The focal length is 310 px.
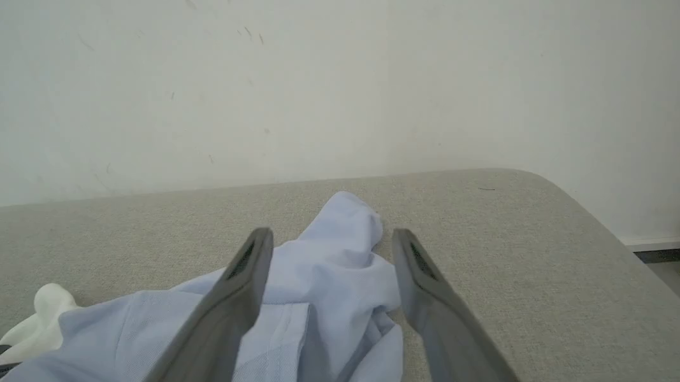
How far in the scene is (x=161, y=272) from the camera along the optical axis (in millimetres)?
317

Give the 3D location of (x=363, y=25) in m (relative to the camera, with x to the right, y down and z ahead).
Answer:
(0.036, -0.253, 0.482)

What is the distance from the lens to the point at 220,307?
0.075 metres

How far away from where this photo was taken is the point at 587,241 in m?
0.336

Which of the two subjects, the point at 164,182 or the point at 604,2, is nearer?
the point at 604,2

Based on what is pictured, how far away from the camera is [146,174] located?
0.639 metres

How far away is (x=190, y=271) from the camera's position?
0.315 metres

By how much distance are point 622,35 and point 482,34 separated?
22.7 centimetres

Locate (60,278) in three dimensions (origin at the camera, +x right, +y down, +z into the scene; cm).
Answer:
(-30.0, 9.4, 32.0)

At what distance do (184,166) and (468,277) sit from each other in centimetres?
56.3

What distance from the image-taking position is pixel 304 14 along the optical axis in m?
0.475

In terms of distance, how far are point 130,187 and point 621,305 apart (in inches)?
31.61

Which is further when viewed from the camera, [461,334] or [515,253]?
[515,253]

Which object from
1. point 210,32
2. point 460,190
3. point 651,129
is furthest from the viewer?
point 651,129

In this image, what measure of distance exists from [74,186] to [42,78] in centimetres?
23.7

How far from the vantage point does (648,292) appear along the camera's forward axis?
0.273 meters

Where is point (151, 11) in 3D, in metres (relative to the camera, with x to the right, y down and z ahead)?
(-0.291, -0.277, 0.473)

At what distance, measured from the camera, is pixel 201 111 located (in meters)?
0.562

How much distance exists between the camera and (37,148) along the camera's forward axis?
610 millimetres

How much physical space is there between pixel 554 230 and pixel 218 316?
0.385 m

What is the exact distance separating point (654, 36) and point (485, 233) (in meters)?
0.475

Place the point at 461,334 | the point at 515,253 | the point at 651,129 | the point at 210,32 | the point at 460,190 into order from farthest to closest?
the point at 651,129, the point at 210,32, the point at 460,190, the point at 515,253, the point at 461,334

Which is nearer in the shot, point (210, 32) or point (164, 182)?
point (210, 32)
